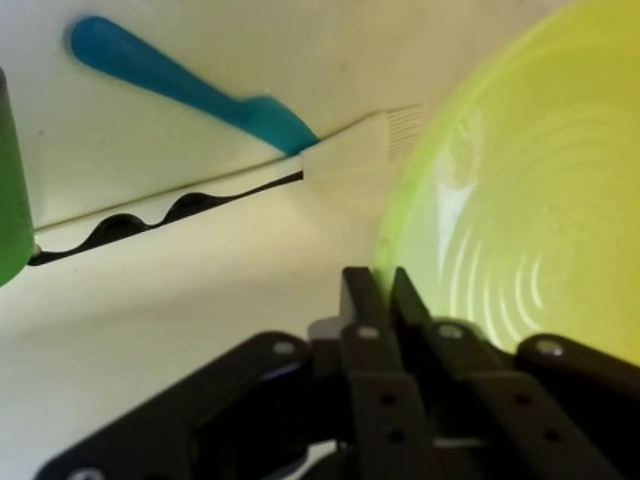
1. Where in the image do you see the blue utensil, and how far from the camera (in centimeters)?
[177, 81], 29.6 centimetres
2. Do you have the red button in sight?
Nope.
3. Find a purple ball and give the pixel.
No purple ball in view, so I can't say.
4. Estimate the distance that separates the point at [113, 443] and the point at [241, 136]. I need it in centimeters.
About 26.1 centimetres, straight-line.
5. Depth reading at the point at [54, 335] (centimeters)?
The camera is 33.2 centimetres from the point at [54, 335].
